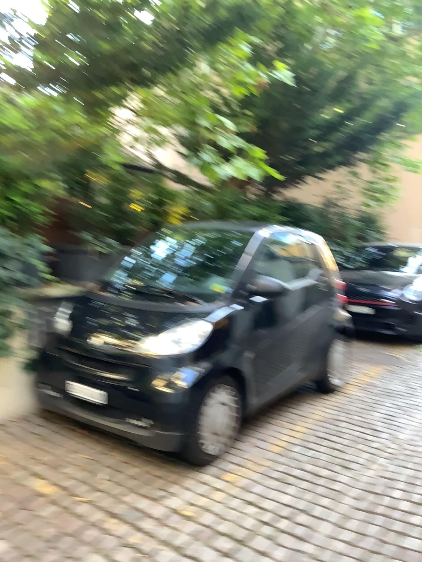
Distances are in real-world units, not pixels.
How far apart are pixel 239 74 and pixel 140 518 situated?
13.1 ft

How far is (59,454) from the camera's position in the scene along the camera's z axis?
9.22 feet

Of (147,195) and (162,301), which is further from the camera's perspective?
(147,195)

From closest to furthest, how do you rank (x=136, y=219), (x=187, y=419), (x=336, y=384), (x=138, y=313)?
1. (x=187, y=419)
2. (x=138, y=313)
3. (x=336, y=384)
4. (x=136, y=219)

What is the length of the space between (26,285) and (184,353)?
5.40 ft

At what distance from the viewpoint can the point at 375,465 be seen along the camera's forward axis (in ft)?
9.34

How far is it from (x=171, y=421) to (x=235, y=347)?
2.50 feet

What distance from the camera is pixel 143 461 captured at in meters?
2.77

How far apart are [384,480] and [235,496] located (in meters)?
0.88

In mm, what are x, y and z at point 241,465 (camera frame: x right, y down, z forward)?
(189, 1136, 2787)

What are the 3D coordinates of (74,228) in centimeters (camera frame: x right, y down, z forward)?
(-122, -42, 422)

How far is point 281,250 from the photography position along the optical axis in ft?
13.7

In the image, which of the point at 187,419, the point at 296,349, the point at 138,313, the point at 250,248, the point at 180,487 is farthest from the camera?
the point at 296,349

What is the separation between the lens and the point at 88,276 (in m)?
3.96

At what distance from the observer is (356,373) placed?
15.3 ft

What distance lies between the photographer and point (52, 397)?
3.00 metres

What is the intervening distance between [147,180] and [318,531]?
369 cm

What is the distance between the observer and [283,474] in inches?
107

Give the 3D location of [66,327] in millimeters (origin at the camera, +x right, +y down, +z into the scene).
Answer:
(-923, 335, 2996)

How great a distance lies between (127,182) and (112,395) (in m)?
2.52

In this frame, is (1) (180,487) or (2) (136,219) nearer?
(1) (180,487)

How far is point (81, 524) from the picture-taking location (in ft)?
7.17

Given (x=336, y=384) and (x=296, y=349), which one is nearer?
(x=296, y=349)
